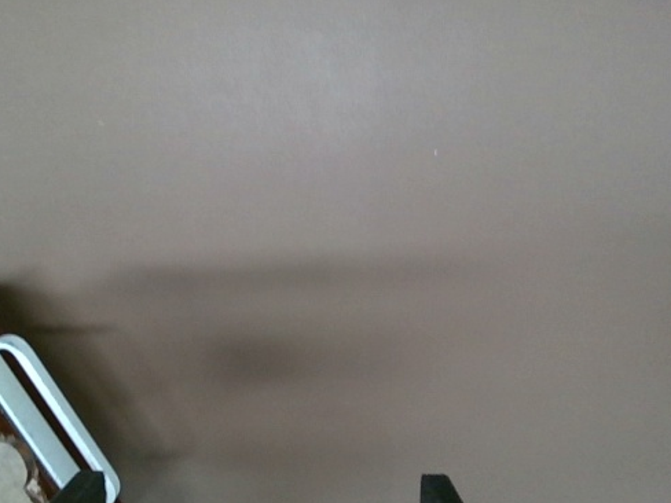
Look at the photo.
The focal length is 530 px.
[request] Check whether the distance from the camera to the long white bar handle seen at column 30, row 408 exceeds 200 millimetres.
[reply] yes
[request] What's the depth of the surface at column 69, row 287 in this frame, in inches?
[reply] 21.7 inches
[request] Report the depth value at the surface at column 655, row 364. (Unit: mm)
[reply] 600 millimetres
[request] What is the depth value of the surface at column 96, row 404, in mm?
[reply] 581 millimetres
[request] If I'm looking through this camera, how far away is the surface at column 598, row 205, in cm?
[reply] 55.9 centimetres
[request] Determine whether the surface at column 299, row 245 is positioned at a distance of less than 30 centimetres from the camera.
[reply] no
